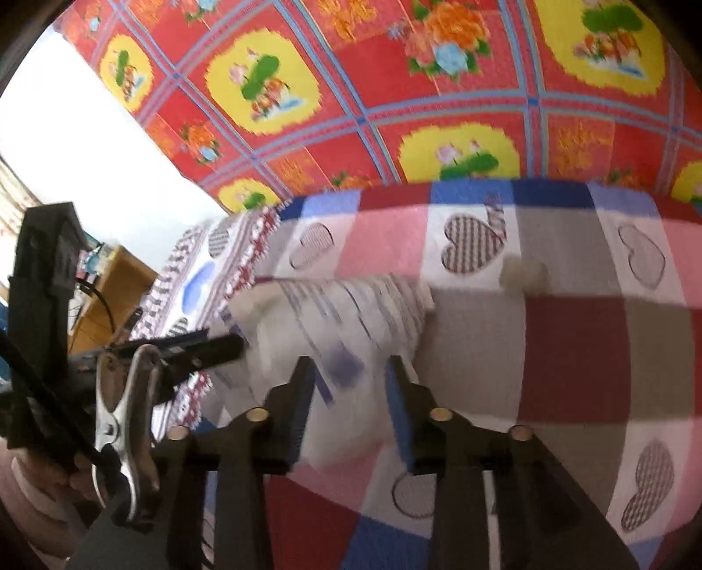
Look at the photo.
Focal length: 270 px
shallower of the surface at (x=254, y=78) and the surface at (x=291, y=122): surface at (x=254, y=78)
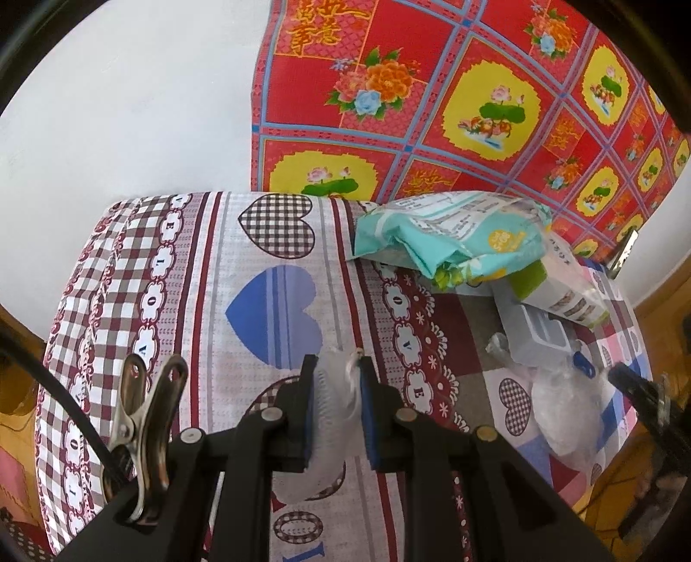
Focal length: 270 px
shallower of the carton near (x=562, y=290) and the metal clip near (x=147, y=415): metal clip
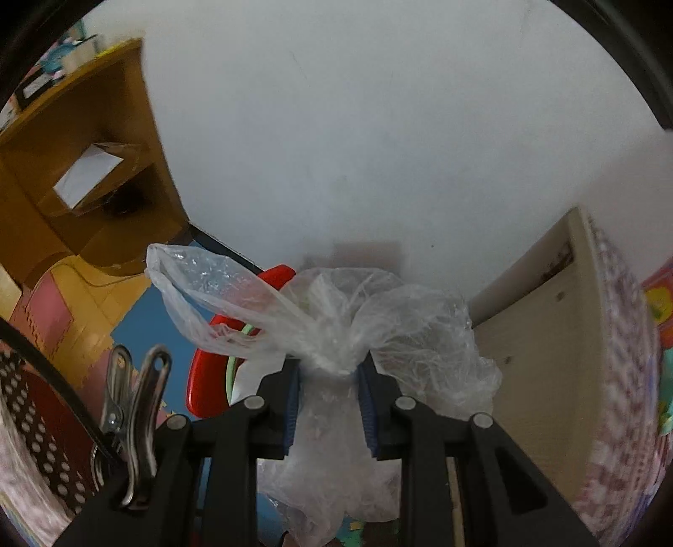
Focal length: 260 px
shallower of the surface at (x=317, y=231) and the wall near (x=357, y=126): wall near (x=357, y=126)
